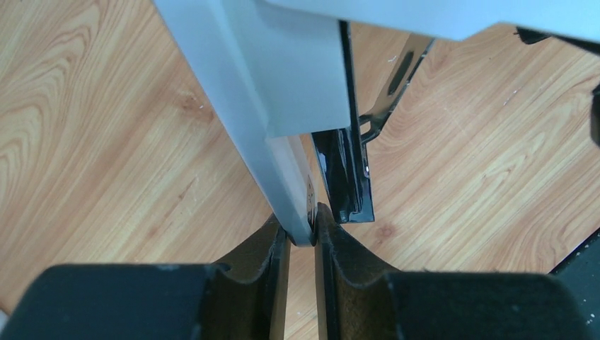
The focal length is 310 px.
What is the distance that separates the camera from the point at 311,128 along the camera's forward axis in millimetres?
65

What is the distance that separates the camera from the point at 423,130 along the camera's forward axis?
0.723 feet

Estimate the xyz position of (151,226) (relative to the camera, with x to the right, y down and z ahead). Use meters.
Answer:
(-0.121, 0.042, 0.239)

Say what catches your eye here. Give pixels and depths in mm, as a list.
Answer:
- glossy black channel (345, 171): 112 mm
- stapler (283, 85): 58 mm

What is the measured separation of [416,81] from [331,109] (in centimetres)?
17.8

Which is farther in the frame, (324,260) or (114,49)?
(114,49)

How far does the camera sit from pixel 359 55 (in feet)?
0.70

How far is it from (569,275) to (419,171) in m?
0.14

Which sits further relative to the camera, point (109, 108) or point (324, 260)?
point (109, 108)

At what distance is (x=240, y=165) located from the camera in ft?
0.75

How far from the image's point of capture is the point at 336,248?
9.0 centimetres

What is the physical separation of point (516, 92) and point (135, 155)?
0.928ft

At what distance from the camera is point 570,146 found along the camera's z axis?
21.8 centimetres

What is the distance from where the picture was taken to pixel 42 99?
8.97 inches

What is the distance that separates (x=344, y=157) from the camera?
10.7cm

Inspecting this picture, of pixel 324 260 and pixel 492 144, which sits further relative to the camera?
pixel 492 144

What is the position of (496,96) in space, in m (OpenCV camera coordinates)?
(0.135, -0.054, 0.215)

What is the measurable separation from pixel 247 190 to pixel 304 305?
103 mm
